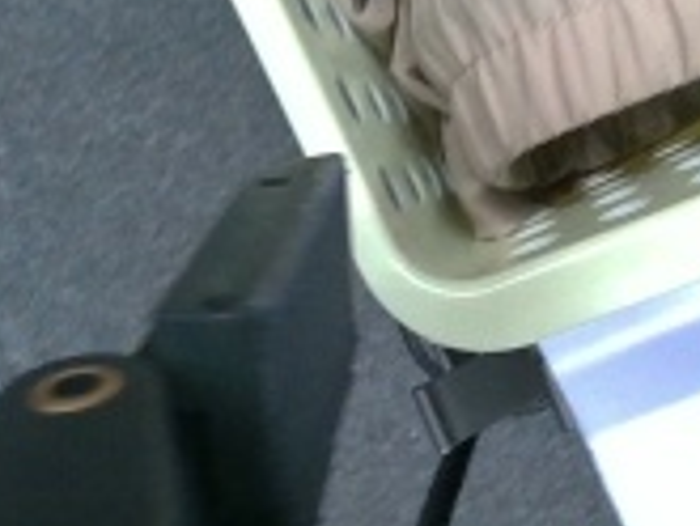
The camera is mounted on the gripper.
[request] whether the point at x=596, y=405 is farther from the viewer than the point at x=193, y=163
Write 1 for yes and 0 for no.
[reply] 0
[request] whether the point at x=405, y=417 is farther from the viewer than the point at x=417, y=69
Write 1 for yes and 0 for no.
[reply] 1
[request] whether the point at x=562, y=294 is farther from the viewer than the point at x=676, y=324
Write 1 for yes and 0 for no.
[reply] 0
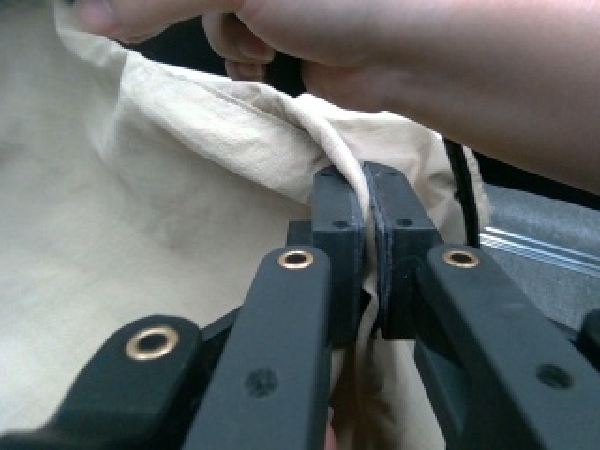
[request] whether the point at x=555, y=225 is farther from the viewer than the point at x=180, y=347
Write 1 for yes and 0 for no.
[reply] 1
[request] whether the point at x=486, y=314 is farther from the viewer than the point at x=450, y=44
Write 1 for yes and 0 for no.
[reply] 0
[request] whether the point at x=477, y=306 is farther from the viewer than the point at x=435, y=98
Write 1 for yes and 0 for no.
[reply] 0
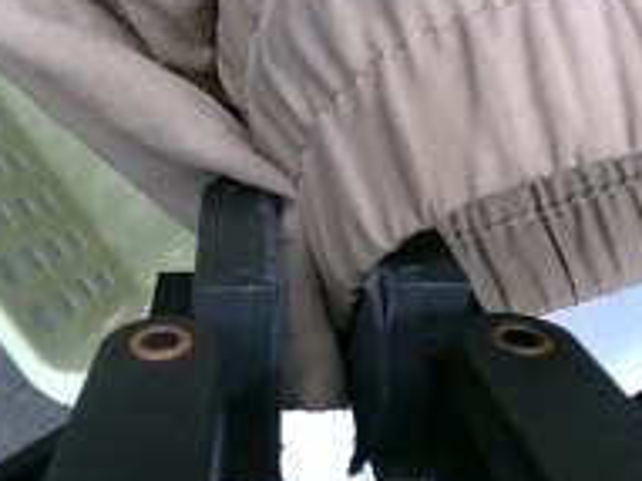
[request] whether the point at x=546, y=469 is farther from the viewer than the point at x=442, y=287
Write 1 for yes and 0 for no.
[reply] 0
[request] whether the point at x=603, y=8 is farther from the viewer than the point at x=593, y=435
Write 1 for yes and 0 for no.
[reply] 1
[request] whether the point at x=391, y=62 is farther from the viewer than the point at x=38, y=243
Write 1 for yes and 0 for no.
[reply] 0
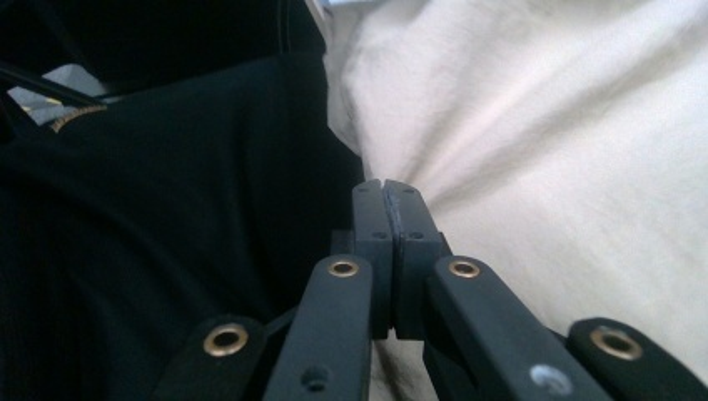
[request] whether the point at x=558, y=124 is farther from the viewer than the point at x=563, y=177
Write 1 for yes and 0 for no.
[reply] 1
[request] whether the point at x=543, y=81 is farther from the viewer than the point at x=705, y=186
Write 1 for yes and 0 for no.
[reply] 1
